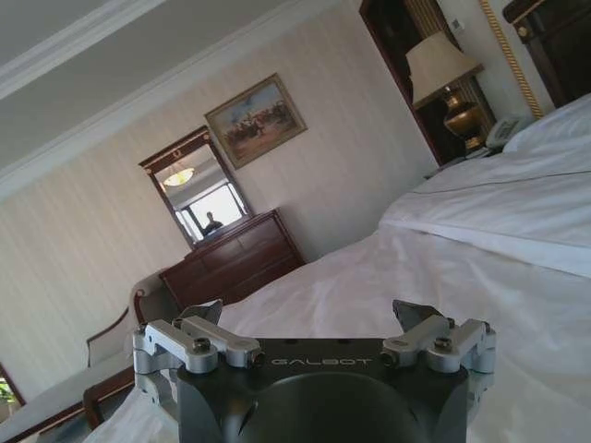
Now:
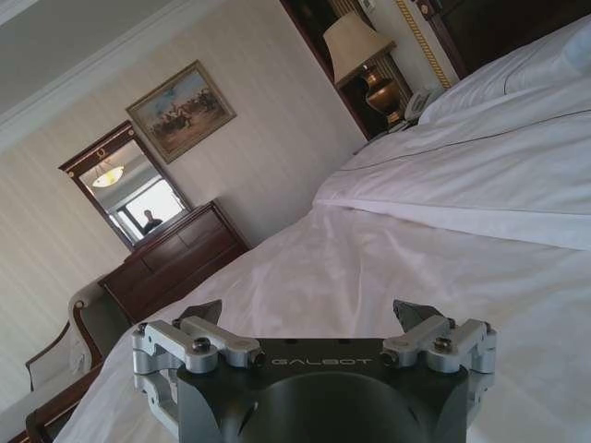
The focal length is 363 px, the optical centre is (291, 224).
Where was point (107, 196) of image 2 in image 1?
[176, 194]
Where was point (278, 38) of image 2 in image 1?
[357, 56]
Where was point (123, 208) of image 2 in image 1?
[187, 207]
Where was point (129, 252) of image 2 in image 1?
[190, 250]
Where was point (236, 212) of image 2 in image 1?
[296, 224]
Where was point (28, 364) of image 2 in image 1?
[88, 341]
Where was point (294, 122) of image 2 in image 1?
[363, 140]
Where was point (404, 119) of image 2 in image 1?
[484, 146]
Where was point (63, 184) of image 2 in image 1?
[140, 179]
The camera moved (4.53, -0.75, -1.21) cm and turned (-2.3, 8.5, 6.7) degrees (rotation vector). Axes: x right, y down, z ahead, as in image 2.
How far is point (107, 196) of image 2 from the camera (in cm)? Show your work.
Same point in image 1: (176, 194)
Lens distortion: small
With the camera's turn undone = (176, 194) rotated by (2.3, -8.5, -6.7) degrees = (109, 195)
Shift in x = 109 − 107 = 2 px, too small to triangulate
Depth by eye ≈ 329.7 cm
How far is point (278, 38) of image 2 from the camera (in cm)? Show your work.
Same point in image 1: (357, 56)
Lens distortion: small
With the camera's turn undone = (357, 56) rotated by (2.3, -8.5, -6.7) degrees = (282, 37)
Shift in x = 282 − 278 = 4 px, too small to triangulate
Depth by eye ≈ 339.3 cm
